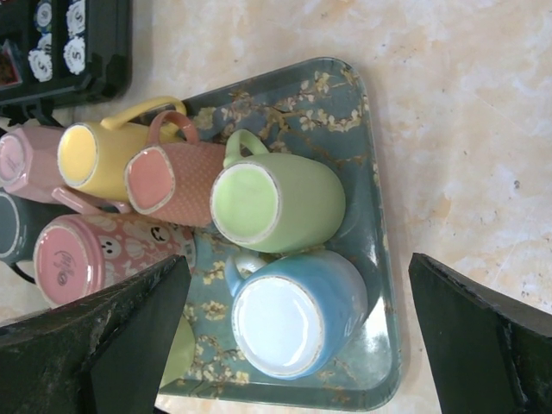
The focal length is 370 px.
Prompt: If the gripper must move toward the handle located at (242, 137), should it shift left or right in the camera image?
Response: left

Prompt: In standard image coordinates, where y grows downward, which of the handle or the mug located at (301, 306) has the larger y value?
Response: the mug

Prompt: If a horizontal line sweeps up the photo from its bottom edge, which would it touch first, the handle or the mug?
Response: the mug

